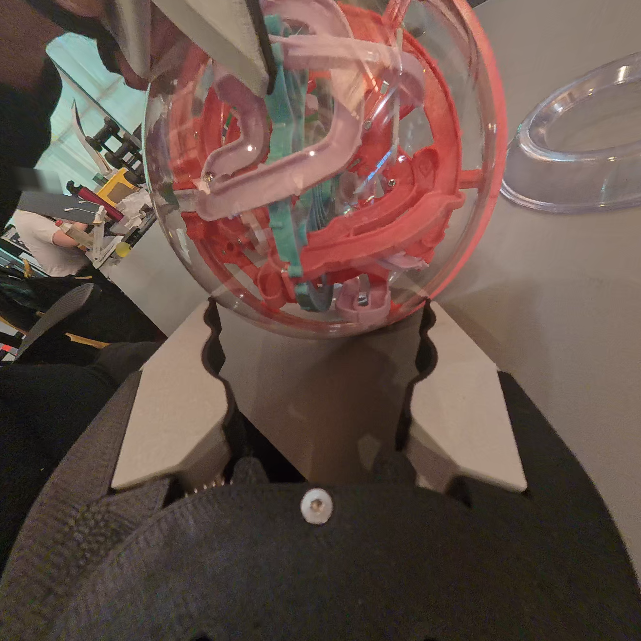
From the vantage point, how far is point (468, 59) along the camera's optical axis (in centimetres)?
9.3

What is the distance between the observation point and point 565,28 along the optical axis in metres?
0.230

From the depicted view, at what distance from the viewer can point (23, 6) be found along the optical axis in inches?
5.24

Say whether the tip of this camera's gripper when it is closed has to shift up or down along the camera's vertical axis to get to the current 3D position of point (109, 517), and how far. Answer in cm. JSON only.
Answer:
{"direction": "down", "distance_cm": 5.2}

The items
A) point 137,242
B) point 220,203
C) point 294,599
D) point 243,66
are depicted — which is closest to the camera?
point 294,599

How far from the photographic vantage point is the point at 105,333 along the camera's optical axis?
3.585 ft

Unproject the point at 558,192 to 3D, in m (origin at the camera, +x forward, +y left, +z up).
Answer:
(0.150, -0.133, 0.072)

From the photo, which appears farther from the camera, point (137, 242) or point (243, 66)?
point (137, 242)

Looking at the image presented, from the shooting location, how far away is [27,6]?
0.132 metres

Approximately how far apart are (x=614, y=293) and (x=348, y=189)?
126 millimetres

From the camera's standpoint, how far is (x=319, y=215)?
0.306 feet

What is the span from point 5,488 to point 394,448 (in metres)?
0.233

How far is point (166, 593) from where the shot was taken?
0.130ft

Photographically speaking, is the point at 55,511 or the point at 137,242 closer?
the point at 55,511

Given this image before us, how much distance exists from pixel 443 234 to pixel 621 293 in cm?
8.6

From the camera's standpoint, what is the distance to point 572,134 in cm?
17.1

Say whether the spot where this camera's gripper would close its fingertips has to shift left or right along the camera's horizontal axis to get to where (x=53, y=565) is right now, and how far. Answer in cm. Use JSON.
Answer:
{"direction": "left", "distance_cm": 4.5}

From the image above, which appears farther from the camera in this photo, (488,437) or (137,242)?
(137,242)

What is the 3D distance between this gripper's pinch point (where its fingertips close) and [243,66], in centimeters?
10.3

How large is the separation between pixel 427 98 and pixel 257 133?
6.0 cm

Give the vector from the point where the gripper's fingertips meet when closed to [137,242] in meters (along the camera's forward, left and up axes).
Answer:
(0.722, 0.597, 0.240)

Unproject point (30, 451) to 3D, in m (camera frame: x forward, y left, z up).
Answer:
(0.185, 0.200, -0.091)

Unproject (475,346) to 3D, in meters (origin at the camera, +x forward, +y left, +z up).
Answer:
(0.095, -0.055, -0.009)

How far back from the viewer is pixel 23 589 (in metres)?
0.043

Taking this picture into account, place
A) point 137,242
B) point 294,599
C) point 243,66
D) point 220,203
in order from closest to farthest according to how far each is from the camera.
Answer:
point 294,599 < point 243,66 < point 220,203 < point 137,242

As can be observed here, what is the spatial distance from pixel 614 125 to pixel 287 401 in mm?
261

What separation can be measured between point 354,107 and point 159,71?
7.0cm
